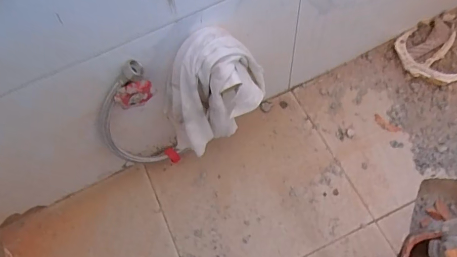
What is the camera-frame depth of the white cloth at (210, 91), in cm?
50.3
